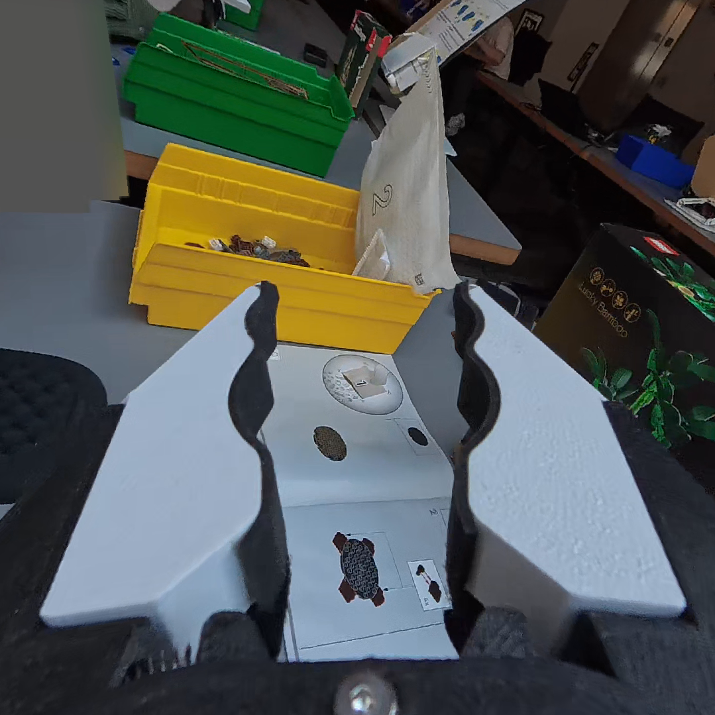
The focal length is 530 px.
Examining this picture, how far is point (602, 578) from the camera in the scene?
6.5 cm

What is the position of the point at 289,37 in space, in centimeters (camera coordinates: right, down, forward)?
(-19.0, -93.2, 150.6)

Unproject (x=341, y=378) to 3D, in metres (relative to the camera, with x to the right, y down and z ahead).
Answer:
(-0.014, 0.019, 0.554)

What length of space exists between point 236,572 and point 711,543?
62 mm

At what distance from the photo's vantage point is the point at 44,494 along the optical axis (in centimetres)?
7.9

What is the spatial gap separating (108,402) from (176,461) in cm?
39.3

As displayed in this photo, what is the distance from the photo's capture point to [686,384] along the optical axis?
29.9 cm

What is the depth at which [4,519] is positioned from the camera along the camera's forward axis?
0.08 meters

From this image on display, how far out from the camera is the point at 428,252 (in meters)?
0.52

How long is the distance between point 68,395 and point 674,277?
16.82 inches

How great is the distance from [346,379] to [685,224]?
5.466 ft

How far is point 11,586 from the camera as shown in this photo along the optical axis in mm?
67

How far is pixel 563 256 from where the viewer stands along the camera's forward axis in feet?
10.71

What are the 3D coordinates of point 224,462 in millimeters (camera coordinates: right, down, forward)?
(-20, 16, 83)

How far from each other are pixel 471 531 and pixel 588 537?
0.050 feet

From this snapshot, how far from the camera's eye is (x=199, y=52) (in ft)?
2.62

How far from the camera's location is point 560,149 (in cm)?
234.3
